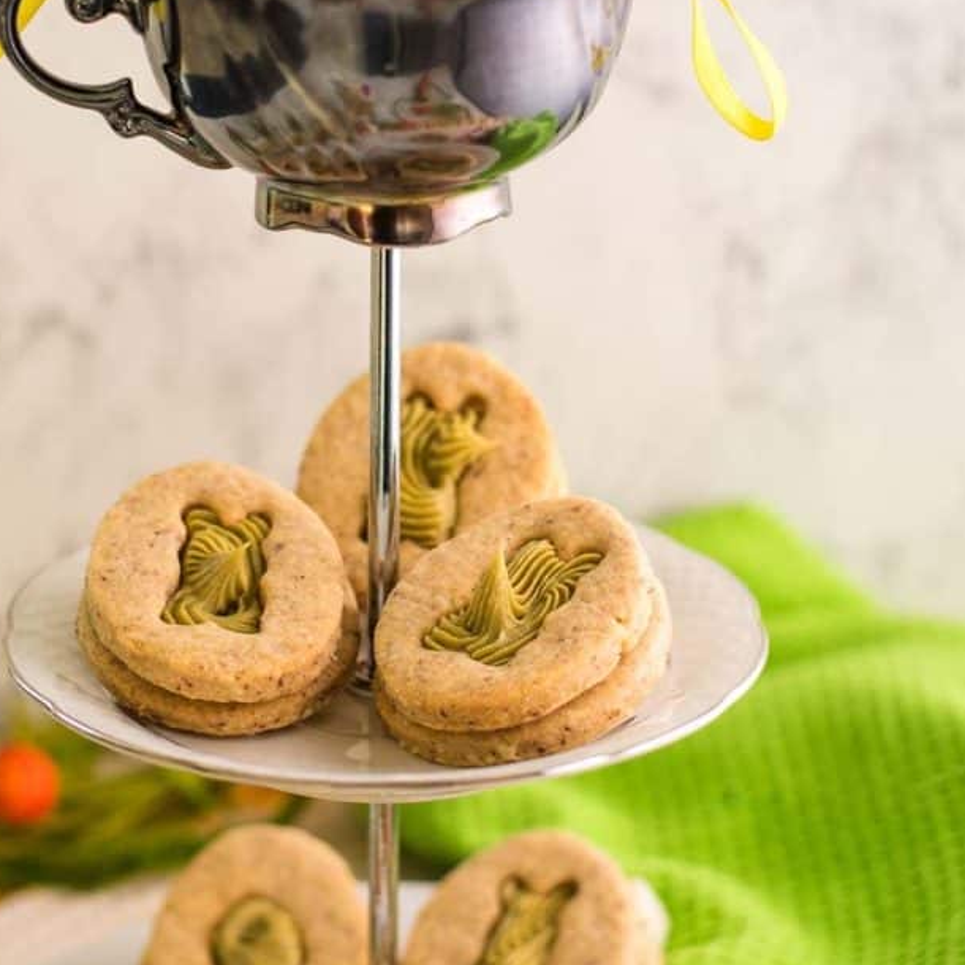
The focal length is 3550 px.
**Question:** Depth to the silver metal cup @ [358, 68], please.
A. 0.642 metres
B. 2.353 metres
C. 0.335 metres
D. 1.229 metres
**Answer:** A

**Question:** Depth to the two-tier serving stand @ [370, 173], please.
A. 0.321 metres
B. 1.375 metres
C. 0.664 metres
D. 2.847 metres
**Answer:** C

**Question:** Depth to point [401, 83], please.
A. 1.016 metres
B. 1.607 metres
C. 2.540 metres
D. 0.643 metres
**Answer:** D

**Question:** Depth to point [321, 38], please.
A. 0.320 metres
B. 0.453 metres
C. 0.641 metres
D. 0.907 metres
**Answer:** C

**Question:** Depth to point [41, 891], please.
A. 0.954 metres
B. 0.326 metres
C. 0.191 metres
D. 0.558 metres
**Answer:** A

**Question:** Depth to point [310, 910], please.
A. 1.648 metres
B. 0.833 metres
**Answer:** B

